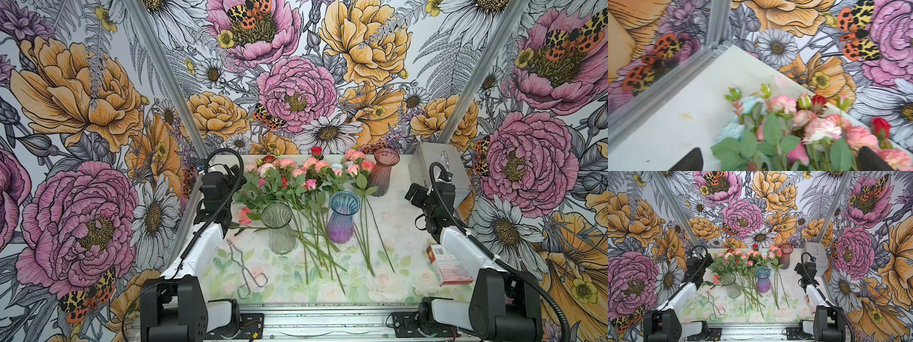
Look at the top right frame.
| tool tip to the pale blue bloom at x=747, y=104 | 228 mm. |
